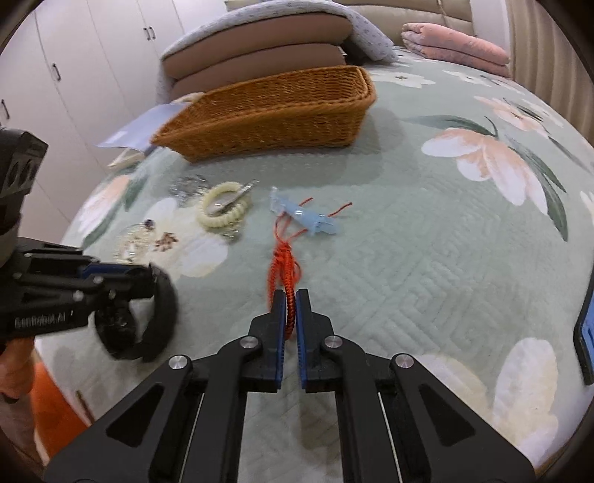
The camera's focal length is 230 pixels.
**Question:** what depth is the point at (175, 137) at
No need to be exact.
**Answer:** The point at (175, 137) sits 23 cm from the camera.

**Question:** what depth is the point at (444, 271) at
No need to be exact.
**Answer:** The point at (444, 271) sits 13 cm from the camera.

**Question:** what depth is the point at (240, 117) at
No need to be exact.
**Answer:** The point at (240, 117) sits 20 cm from the camera.

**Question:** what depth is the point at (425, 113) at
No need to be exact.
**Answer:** The point at (425, 113) sits 27 cm from the camera.

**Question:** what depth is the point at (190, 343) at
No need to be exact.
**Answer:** The point at (190, 343) sits 13 cm from the camera.

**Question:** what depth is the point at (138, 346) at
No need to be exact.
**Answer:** The point at (138, 346) sits 11 cm from the camera.

